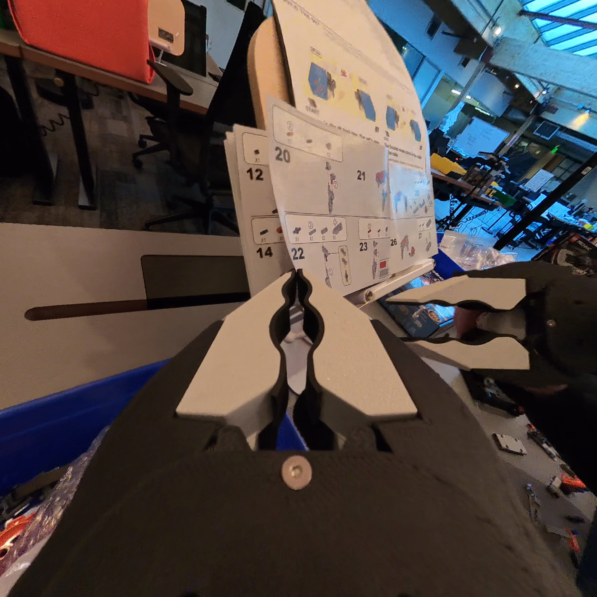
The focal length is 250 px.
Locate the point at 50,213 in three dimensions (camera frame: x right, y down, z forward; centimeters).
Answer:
(-128.1, -44.1, 129.5)

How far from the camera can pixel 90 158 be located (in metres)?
1.75

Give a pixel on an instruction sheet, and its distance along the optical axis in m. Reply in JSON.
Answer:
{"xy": [326, 206], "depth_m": 0.189}

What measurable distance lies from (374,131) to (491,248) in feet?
2.07

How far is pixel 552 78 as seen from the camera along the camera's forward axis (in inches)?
188.46

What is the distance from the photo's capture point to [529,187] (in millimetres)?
4502

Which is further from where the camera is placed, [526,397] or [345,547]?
[526,397]

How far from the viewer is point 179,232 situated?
1565 mm

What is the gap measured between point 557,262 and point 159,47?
258.3 cm

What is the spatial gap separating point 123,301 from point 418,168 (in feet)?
1.48

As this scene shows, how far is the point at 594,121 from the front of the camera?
4.88 meters

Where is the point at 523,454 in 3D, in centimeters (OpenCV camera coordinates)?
(37.6, 26.1, 42.0)

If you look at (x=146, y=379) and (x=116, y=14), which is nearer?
(x=146, y=379)

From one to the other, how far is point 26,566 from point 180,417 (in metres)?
0.16

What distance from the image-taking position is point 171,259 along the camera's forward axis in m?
0.42

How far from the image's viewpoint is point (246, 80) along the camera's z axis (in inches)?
35.26

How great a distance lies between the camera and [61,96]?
2039 mm

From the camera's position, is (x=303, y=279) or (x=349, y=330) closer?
(x=349, y=330)
